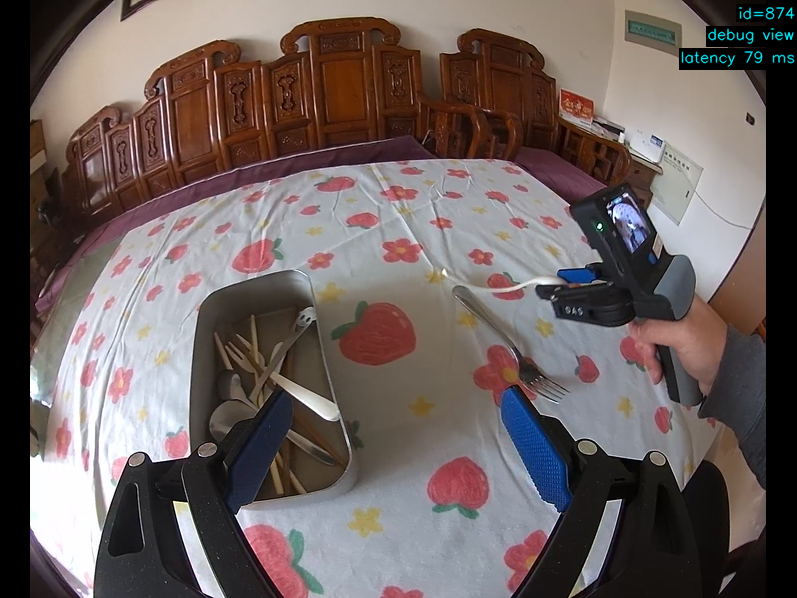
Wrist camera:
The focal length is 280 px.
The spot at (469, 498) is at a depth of 18.3 cm.
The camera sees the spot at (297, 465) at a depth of 19.6 cm.
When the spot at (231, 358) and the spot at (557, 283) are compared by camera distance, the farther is the spot at (557, 283).
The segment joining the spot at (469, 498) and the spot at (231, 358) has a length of 25.3 cm.
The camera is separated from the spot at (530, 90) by 102.9 cm.
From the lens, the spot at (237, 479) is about 6.3 cm away.
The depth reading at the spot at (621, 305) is 17.0 cm.
